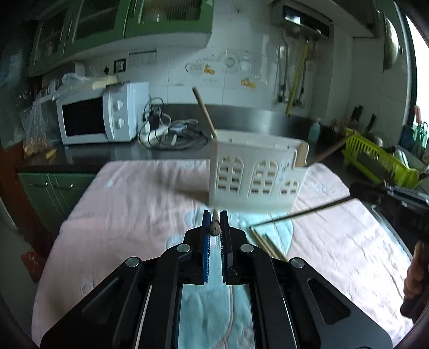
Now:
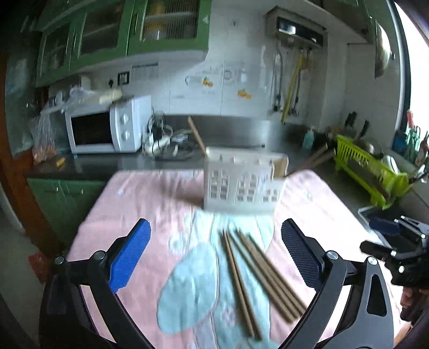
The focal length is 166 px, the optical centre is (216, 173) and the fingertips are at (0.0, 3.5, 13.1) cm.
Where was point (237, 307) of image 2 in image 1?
[256, 329]
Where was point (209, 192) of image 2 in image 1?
[217, 183]
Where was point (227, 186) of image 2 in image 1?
[240, 176]
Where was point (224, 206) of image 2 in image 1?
[234, 201]
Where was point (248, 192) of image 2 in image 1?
[265, 182]
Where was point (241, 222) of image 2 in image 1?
[255, 220]
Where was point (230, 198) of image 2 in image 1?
[243, 190]
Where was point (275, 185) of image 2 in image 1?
[296, 175]
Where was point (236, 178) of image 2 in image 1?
[252, 166]
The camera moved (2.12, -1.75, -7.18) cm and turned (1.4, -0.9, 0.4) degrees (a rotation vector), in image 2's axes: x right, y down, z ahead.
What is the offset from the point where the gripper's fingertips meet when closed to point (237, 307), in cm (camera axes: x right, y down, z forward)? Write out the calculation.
Same point in image 1: (256, 329)
Lens distortion: too large to triangulate
Depth by eye ≈ 19.9 cm
Right of the camera ≈ 3.4 cm
Down from the camera ≈ 21.4 cm
From the fingertips = (right, down, depth) − fingertips = (3.4, 21.4, 19.9) − (0.0, 3.5, 13.1) = (3.4, 17.9, 6.8) cm
Between the fingers? no
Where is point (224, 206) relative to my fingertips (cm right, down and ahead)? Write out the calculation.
Same point in image 1: (234, 201)
Lens distortion: small
Without the rotation = (234, 201) rotated by (-1.4, 0.9, -0.4) degrees = (237, 205)
Shift in x = 237 − 224 = 13 px
Pixels from centre = 237 − 216 = 21 px
Depth = (focal length × move right − pixels from centre × move ahead) / shift = (166 × 2.12 − 21 × (-7.18)) / 13 = (351.92 − (-150.78)) / 13 = 502.7 / 13 = 38.7 cm
Right of the camera ≈ 2.0 cm
Down from the camera ≈ 7.9 cm
From the fingertips = (right, down, depth) − fingertips = (2.0, 7.9, 38.7) − (0.0, 3.5, 13.1) = (2.0, 4.4, 25.6) cm
Between the fingers? no
